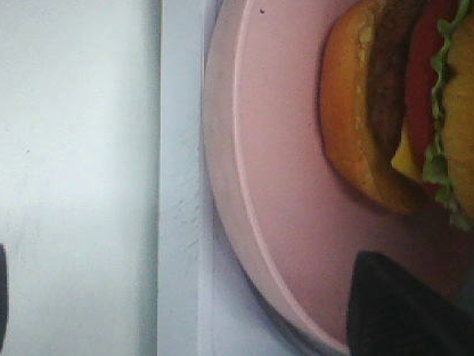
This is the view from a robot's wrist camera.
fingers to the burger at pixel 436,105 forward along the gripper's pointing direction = 112 mm
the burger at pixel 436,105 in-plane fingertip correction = 101 mm right, 4 mm up
